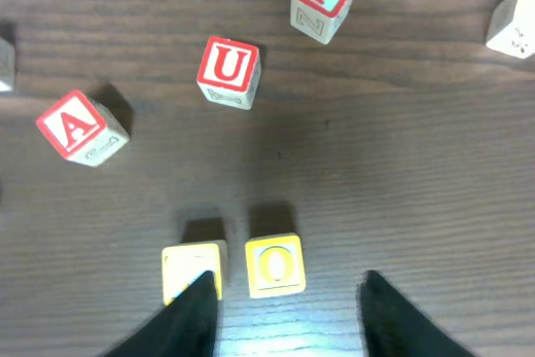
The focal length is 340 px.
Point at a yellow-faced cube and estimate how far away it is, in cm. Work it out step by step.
Location: (274, 252)
Endpoints: (271, 235), (278, 294)
Apparent span = sqrt((278 - 271)^2 + (294 - 235)^2) = 59 px
Real span: about 3.1 cm
Distance from the camera = focal length * real span / apparent span = 340 * 3.1 / 59 = 17.9 cm
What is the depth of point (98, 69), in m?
0.220
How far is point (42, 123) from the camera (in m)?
0.184
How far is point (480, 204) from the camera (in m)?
0.215
